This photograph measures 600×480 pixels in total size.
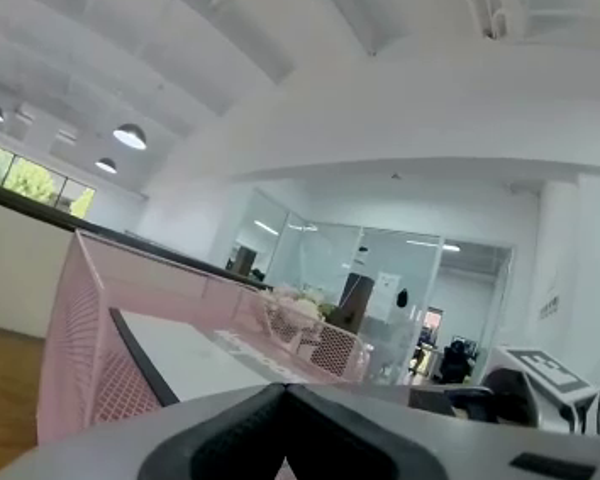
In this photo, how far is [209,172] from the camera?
3461 millimetres

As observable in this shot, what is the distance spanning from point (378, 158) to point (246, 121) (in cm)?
218.1

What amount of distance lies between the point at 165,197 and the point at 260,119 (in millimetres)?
2553

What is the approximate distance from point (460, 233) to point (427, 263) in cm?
58.5

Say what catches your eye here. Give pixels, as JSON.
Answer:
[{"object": "notebook", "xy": [194, 355]}]

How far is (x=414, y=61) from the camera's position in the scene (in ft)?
6.412

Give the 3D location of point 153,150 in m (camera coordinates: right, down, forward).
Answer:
(-2.937, -1.866, 4.611)

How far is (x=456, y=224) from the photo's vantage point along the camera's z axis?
3.134 m

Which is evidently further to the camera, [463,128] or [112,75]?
[112,75]

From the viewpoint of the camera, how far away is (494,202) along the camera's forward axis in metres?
2.932

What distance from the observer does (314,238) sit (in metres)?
4.421

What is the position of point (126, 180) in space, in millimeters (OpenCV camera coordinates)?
(-3561, -1280, 4595)

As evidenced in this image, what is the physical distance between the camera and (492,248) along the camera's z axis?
9.464ft

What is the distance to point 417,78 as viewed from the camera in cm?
187.6

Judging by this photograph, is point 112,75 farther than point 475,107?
Yes

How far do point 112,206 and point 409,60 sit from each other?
5485 millimetres

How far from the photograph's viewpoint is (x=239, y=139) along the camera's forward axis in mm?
3235
